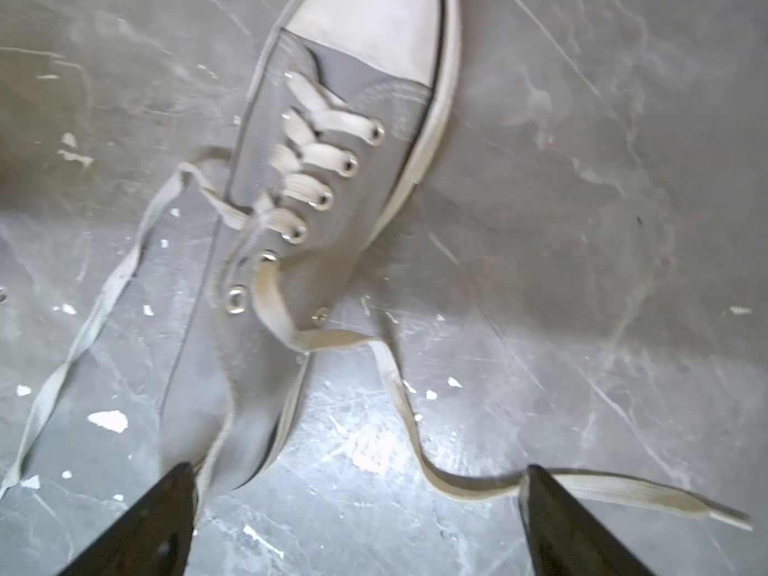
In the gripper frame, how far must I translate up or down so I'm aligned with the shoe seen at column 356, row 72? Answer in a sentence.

It's 9 cm up.

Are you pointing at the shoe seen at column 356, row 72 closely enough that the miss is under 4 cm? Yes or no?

no

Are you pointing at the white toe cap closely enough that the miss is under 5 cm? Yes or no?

no

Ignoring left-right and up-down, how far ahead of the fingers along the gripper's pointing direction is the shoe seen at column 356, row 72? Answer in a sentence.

I'd say 11 cm.

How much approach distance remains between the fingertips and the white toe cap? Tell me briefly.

About 11 cm.

